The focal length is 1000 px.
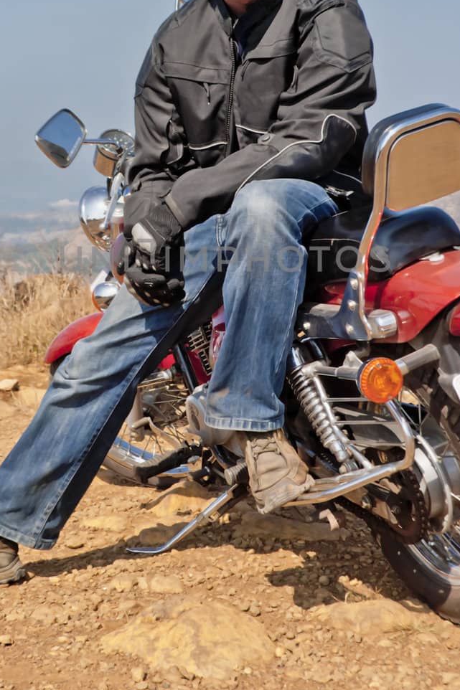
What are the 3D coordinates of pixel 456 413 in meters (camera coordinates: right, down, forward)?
(0.61, 0.18, 2.71)

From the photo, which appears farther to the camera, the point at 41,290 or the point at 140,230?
the point at 41,290

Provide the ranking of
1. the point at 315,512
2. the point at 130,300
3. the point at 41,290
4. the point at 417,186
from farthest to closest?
the point at 41,290
the point at 315,512
the point at 130,300
the point at 417,186

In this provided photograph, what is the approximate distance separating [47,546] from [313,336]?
1.26 m

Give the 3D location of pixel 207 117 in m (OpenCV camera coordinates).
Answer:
(-0.07, -0.74, 3.23)

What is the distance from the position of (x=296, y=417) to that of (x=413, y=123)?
103cm

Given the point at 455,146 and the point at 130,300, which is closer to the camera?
the point at 455,146

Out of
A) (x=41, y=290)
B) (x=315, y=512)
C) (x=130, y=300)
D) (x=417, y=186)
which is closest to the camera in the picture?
(x=417, y=186)

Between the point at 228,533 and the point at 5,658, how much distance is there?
44.4 inches

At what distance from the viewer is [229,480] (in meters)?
3.26

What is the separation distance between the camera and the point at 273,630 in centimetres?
310

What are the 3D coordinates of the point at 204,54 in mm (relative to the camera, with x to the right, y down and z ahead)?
(-83, -959, 3225)

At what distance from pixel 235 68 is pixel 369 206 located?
0.63m

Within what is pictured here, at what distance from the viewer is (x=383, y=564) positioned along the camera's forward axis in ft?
11.6

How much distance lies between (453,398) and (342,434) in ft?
1.34

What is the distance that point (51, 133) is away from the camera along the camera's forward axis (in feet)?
12.9

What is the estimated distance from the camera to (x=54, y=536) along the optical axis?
3556 millimetres

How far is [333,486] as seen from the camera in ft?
9.46

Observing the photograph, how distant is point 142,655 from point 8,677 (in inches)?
14.9

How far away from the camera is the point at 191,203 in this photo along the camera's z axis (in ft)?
9.97

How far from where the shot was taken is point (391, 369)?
262cm

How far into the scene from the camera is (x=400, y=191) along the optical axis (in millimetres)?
2609

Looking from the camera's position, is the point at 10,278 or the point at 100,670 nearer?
the point at 100,670
